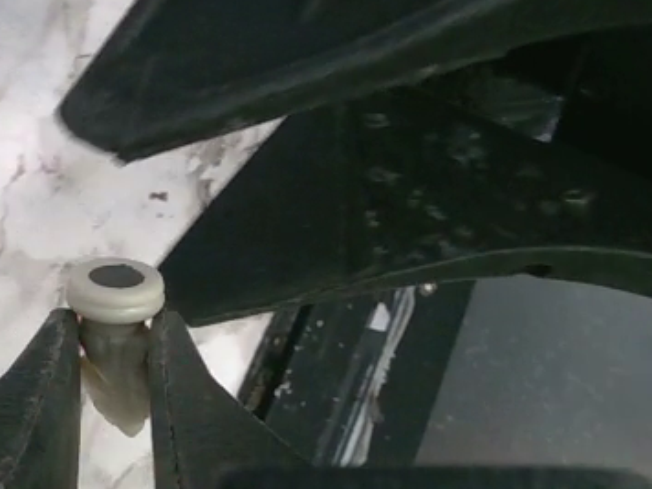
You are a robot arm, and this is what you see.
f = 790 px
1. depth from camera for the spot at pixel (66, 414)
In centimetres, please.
10.3 centimetres, roughly.
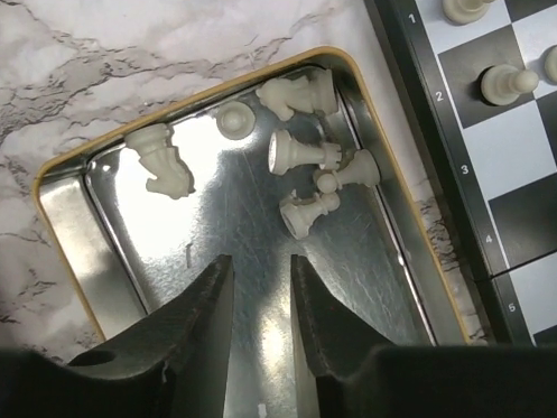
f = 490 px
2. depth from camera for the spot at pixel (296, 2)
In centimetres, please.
19.9 centimetres, roughly.
